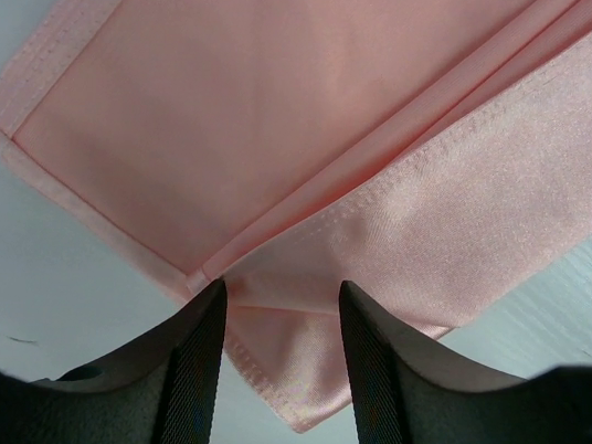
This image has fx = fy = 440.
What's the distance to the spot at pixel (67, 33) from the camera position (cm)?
12.9 centimetres
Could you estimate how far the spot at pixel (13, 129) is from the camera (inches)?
5.5 inches
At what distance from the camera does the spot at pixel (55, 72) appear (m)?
0.133 metres
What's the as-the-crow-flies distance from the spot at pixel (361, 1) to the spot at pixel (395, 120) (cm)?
3.7 centimetres
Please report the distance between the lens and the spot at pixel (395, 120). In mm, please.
141 millimetres
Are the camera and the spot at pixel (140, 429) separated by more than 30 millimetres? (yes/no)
Yes
